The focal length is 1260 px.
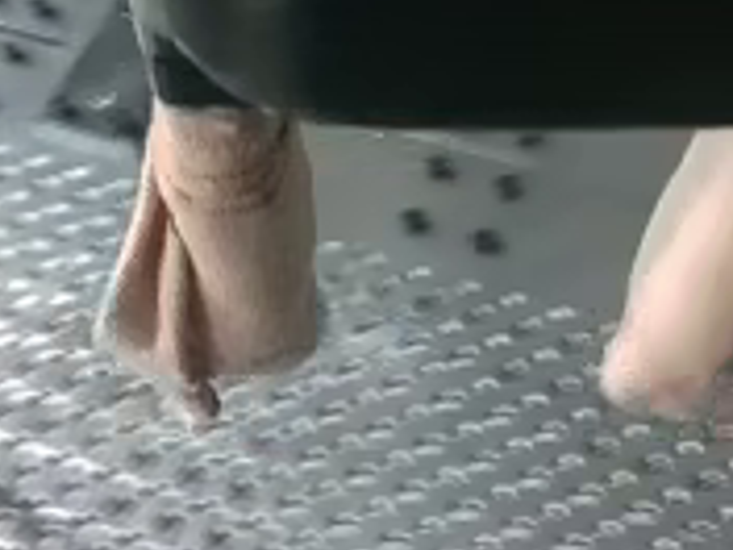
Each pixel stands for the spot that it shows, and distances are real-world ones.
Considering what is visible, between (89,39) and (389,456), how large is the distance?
257 mm

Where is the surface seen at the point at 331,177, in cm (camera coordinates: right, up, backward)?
(-1.5, 4.2, -54.7)

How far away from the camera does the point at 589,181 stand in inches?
20.98

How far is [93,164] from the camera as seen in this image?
1.842 feet

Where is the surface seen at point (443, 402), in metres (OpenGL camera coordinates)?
(0.030, -0.049, -0.485)

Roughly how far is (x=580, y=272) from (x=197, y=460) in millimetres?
169

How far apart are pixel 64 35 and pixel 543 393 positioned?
0.955 feet

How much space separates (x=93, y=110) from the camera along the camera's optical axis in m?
0.57

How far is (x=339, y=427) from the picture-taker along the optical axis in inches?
18.98

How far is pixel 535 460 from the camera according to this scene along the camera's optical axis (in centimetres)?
46.7

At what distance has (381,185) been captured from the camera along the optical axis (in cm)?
54.2

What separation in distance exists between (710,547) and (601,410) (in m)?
0.06

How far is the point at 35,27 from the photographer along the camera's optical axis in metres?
0.61

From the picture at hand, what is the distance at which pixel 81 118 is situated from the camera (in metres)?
0.57

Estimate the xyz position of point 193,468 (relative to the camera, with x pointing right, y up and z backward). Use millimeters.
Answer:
(-65, -73, -479)

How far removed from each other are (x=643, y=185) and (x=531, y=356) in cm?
9.5

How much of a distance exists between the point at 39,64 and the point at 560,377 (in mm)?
288

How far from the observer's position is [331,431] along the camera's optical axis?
0.48 m
